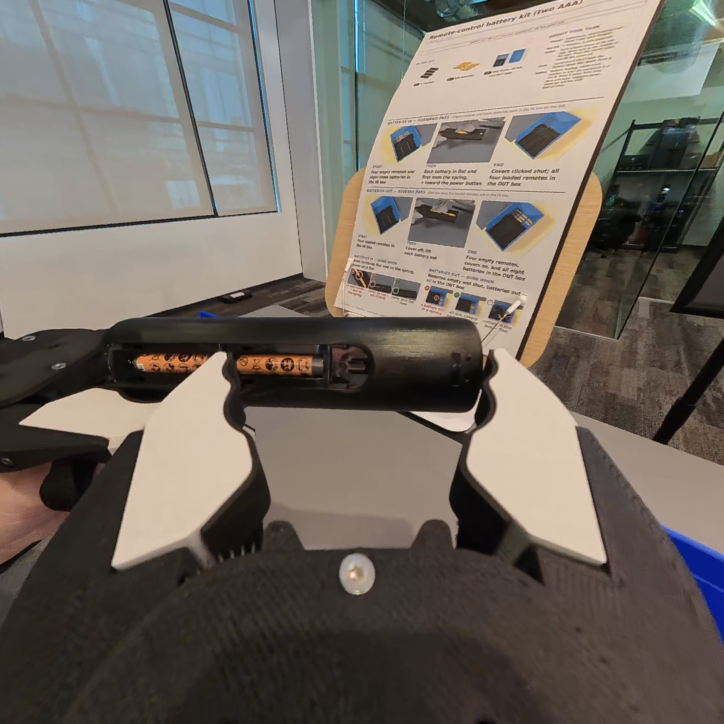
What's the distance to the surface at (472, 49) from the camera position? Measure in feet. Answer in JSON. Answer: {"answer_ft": 1.3}
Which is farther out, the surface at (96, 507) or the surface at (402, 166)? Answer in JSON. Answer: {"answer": "surface at (402, 166)"}
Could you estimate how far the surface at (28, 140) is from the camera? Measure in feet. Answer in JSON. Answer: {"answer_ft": 6.2}
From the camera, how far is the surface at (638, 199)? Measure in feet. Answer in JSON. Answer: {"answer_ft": 13.3}
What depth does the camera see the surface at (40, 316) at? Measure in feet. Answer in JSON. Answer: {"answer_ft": 6.9}
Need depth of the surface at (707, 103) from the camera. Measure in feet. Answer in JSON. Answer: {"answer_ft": 11.9}
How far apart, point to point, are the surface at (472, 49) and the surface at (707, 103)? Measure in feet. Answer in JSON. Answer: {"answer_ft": 18.9}
